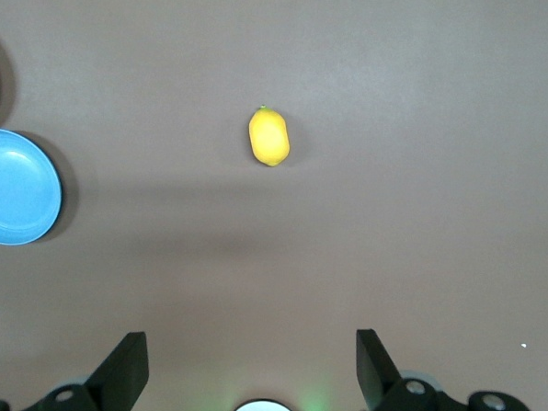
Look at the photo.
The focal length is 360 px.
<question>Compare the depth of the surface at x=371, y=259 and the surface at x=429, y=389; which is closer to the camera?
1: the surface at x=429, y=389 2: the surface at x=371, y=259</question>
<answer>1</answer>
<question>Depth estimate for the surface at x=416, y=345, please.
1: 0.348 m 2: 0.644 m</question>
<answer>2</answer>
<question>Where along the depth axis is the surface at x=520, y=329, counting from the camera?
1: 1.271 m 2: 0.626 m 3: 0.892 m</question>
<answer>2</answer>
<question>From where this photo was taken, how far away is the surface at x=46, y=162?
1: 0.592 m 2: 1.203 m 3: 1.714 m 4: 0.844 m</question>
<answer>1</answer>
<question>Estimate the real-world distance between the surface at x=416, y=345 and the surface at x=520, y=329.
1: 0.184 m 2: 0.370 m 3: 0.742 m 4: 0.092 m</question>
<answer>1</answer>
